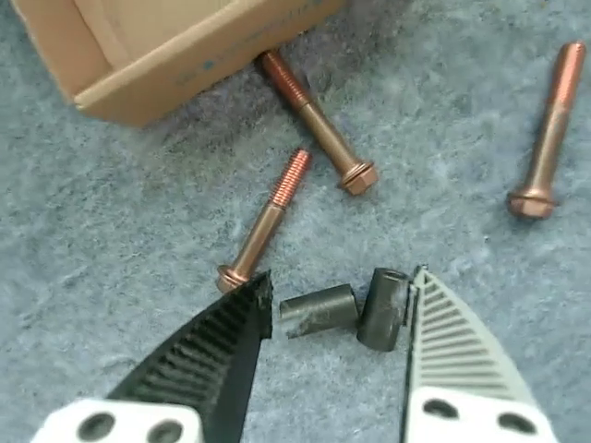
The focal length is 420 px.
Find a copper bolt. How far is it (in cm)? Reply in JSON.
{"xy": [530, 200], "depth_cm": 17.0}
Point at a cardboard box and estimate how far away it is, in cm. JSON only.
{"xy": [85, 36], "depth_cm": 18.7}
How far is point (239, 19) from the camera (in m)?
0.140
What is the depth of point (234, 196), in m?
0.198
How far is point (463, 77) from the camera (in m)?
0.181
